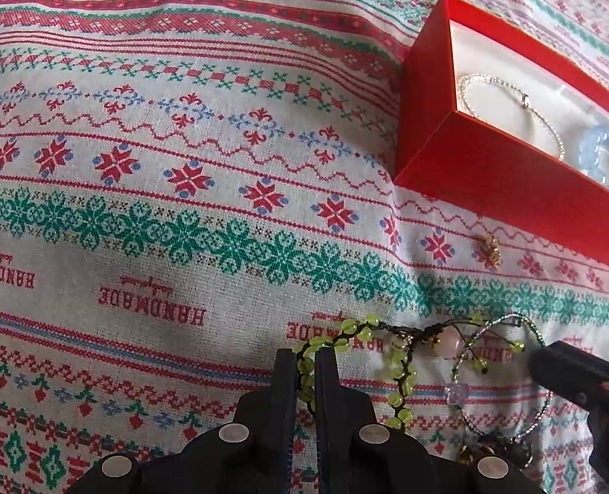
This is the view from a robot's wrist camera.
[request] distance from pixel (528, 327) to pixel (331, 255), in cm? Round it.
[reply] Approx. 11 cm.
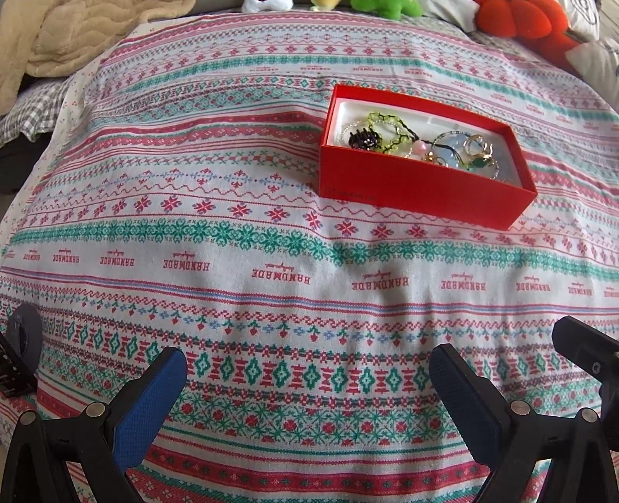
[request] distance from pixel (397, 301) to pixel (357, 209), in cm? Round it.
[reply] Approx. 9 cm.
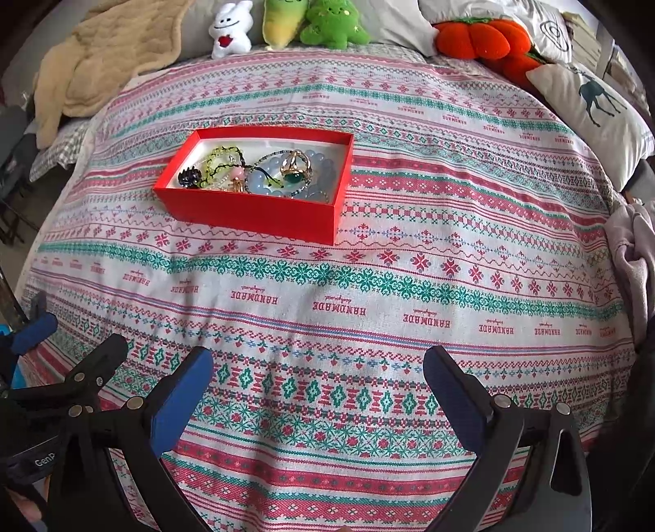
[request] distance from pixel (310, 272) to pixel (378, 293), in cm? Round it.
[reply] Approx. 6 cm.
